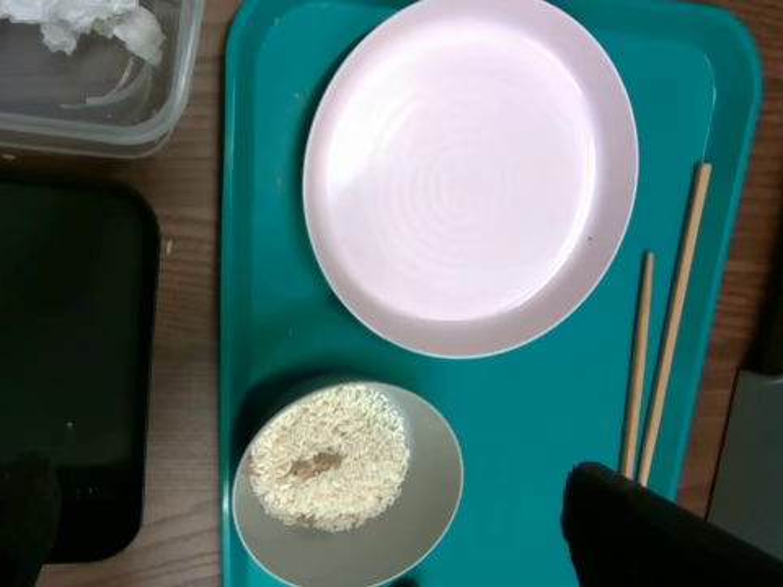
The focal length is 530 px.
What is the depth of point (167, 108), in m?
0.250
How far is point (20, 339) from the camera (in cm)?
26.4
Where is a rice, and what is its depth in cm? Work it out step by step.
Location: (328, 465)
Edges: (261, 503), (402, 421)
Span in pixels = sqrt((402 - 261)**2 + (503 - 421)**2) = 163 px
Actual span ~ 9.1 cm
Depth = focal length * actual span / span in pixels = 530 * 9.1 / 163 = 29.6 cm
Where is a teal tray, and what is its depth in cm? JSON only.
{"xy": [530, 401], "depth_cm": 33.3}
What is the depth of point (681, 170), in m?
0.317
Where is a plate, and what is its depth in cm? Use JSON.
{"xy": [472, 152], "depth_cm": 28.4}
